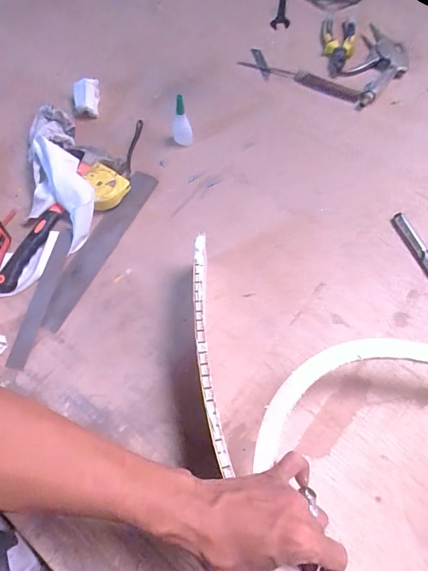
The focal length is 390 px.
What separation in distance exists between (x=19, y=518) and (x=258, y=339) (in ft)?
1.143

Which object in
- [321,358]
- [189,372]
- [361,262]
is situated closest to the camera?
[321,358]

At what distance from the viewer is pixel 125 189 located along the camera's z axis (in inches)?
23.73

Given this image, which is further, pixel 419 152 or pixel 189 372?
pixel 419 152

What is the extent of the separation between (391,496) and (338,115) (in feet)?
1.859

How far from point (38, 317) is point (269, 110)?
486 millimetres

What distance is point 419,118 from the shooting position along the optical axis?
663mm

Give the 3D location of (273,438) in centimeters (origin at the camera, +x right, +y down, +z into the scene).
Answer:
(6.0, 15.5, 40.2)

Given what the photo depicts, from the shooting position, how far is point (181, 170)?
63.1 centimetres

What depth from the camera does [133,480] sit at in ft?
1.014

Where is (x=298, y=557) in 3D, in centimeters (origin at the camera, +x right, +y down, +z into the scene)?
(6.5, 20.9, 30.4)

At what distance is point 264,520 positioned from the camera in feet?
1.024

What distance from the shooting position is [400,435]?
0.480m

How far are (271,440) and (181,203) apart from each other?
0.368 m

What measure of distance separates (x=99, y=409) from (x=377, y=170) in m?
0.538

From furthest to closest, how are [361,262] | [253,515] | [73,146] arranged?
1. [73,146]
2. [361,262]
3. [253,515]

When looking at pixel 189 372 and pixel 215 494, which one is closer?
pixel 215 494

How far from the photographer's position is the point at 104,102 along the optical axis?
722mm

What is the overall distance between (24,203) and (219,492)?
0.518 metres

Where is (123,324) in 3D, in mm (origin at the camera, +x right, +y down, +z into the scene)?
(-123, 53, 538)

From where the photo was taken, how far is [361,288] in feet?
1.827

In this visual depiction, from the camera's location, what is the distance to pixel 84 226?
572 millimetres

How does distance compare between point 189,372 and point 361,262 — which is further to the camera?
point 361,262
